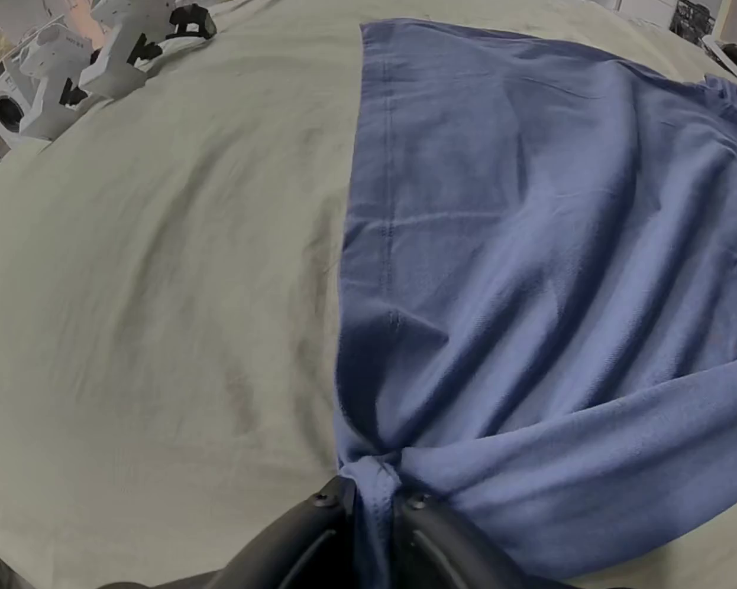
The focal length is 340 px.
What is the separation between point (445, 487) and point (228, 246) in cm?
14.0

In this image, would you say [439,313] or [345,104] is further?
[345,104]

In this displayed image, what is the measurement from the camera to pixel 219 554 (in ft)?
0.287

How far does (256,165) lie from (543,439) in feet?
0.650

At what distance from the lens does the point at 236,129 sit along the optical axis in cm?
21.5

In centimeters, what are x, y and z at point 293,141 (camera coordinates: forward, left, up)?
(19.5, 4.6, 9.7)

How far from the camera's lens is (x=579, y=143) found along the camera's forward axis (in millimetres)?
160

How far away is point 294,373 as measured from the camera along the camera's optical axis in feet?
0.393

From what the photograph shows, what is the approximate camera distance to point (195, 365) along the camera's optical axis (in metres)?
0.126

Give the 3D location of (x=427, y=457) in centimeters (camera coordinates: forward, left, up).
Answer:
(9.4, -1.8, -5.0)

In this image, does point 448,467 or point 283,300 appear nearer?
point 448,467

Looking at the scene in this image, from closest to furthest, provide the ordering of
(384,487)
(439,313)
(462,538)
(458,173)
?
(462,538) → (384,487) → (439,313) → (458,173)

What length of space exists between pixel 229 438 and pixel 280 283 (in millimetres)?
66

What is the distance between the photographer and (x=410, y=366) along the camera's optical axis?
0.365 feet

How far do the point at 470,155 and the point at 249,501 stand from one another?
0.185 meters

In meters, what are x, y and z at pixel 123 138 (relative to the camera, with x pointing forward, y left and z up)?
(0.256, 0.241, 0.163)

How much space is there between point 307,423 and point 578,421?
9.1cm

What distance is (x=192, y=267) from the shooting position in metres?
0.152

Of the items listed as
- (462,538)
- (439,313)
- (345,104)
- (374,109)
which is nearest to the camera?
(462,538)

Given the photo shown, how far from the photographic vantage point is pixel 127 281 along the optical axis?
155 mm

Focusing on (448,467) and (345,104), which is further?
(345,104)

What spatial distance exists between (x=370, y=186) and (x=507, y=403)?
4.35 inches

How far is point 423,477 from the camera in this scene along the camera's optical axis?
0.300 ft
